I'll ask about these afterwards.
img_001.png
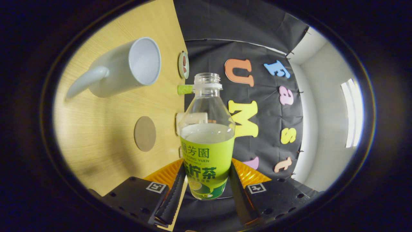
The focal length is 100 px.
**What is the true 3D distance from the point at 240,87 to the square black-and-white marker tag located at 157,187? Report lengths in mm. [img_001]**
934

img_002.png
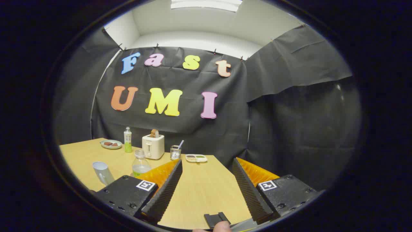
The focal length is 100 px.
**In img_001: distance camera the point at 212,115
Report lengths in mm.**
97

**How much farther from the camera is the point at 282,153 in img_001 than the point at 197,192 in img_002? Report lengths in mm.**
570

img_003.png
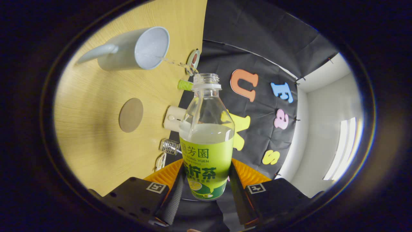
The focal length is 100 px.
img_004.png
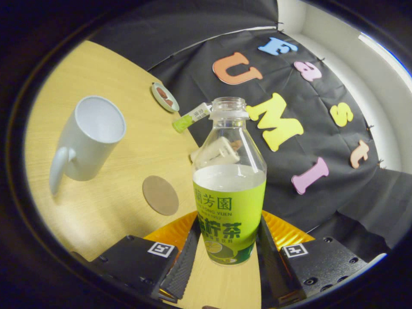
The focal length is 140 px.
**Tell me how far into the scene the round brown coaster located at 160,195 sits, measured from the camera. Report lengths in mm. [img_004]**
283

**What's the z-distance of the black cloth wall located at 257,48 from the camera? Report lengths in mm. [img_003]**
773

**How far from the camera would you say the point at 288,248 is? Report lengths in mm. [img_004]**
55

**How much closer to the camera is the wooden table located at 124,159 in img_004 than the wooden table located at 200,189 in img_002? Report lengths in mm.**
61

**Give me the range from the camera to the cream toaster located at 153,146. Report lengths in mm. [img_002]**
590

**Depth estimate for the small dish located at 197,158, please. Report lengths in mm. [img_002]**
708

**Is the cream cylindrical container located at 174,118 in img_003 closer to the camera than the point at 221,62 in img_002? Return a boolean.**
True

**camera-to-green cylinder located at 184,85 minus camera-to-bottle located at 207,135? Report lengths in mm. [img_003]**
492

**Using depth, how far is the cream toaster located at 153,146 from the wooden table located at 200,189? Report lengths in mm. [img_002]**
443

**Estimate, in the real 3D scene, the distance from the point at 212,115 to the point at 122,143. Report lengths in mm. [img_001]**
201

